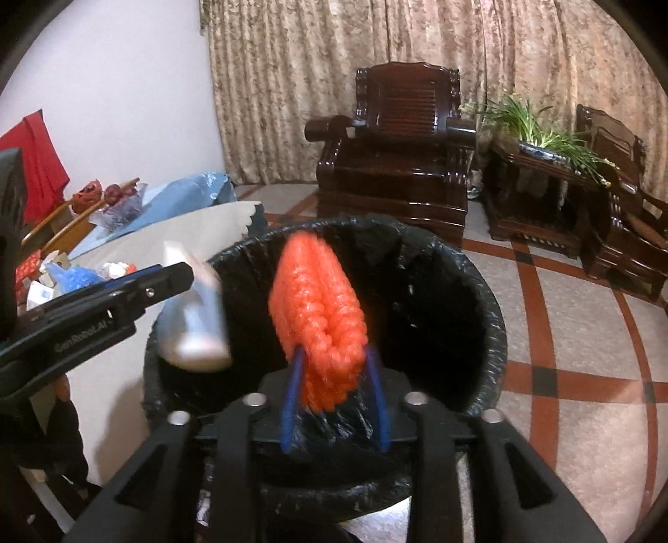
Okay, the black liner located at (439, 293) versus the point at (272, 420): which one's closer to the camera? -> the point at (272, 420)
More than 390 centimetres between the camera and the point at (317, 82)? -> no
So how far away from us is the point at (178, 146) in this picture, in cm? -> 176 centimetres
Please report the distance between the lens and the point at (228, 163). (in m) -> 2.37 metres
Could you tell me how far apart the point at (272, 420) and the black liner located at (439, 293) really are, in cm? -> 24 centimetres
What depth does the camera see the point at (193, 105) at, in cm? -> 173 centimetres
